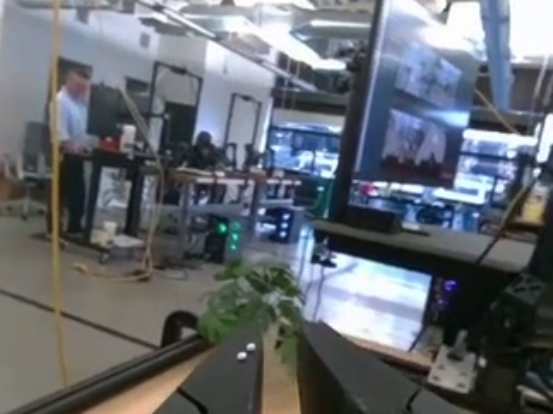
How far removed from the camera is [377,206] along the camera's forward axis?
1.305m

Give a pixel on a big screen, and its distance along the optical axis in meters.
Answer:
(416, 89), 1.410 meters

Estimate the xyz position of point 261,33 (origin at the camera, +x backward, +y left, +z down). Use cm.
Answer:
(-521.9, 15.7, -159.6)

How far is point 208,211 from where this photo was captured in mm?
4704

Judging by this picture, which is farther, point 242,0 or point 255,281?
point 242,0

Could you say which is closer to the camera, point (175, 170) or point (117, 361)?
point (117, 361)

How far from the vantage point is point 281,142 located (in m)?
4.999

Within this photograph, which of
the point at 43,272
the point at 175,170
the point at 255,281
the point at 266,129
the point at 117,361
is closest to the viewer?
the point at 255,281

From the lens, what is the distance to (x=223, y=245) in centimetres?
477.2

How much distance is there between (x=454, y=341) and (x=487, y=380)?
19.4 cm

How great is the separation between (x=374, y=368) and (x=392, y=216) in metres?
1.221

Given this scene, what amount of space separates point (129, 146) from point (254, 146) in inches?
44.47

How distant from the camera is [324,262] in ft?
4.577

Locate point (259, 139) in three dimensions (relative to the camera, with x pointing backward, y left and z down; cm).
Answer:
(-504.9, 16.7, -60.3)

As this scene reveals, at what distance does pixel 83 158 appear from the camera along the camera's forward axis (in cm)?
438.9

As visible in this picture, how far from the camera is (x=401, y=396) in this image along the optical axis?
74mm

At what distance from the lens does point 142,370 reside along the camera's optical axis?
63.4cm

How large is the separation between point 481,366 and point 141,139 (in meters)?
4.052
